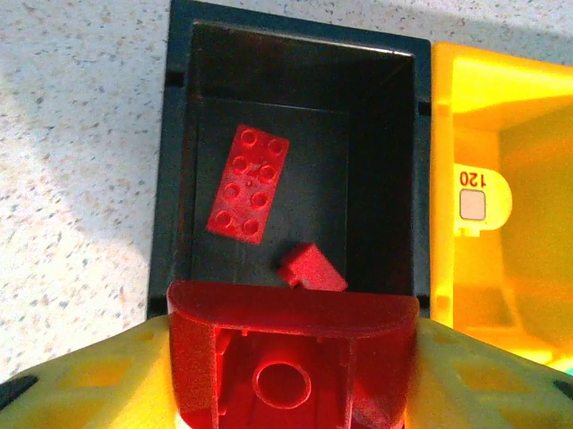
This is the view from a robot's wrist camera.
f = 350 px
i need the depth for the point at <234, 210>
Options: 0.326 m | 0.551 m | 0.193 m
0.193 m
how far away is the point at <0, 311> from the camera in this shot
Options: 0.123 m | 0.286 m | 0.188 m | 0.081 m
0.188 m
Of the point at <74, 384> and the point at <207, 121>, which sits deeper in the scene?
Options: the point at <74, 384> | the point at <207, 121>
the point at <207, 121>
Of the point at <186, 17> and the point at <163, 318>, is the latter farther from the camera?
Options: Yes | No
No
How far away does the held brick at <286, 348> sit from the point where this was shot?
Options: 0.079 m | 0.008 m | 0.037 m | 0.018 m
0.079 m
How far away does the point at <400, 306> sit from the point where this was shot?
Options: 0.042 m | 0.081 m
0.081 m
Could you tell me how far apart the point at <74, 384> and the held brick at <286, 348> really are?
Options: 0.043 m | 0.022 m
0.043 m
